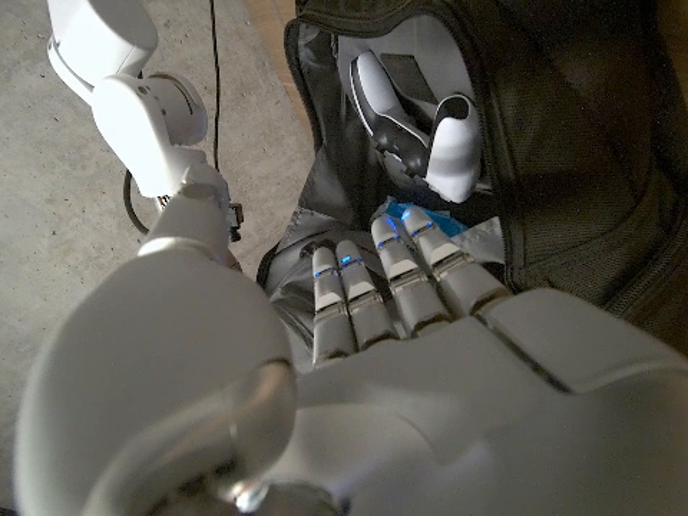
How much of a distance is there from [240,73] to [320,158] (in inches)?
25.89

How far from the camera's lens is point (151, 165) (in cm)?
30.3

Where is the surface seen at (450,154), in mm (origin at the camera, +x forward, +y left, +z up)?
(239, -78, 70)

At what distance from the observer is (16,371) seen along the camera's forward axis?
0.955 metres

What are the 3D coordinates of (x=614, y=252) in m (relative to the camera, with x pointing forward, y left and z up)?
(0.177, -0.146, 0.002)

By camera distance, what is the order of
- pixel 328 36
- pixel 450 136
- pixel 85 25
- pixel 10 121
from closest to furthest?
pixel 450 136 < pixel 85 25 < pixel 328 36 < pixel 10 121

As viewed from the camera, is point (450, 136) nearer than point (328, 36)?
Yes

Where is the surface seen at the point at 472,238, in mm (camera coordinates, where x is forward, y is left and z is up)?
(218, -86, 12)

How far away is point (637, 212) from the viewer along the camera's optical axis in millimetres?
170

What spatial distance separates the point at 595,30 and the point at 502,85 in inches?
1.81

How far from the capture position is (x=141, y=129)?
29.1 cm

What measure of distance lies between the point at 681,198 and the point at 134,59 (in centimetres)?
42.4

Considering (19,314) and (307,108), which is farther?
(19,314)

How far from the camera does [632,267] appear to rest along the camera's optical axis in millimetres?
179

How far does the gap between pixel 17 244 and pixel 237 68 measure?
0.727m

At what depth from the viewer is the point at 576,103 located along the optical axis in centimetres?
15.6

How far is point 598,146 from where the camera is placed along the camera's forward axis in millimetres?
161

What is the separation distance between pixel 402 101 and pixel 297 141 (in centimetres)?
72.1

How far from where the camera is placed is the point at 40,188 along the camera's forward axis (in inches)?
31.86

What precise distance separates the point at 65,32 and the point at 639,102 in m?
0.415

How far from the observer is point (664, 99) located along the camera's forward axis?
201 mm

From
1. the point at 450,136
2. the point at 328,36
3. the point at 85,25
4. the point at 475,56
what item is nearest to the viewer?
the point at 475,56
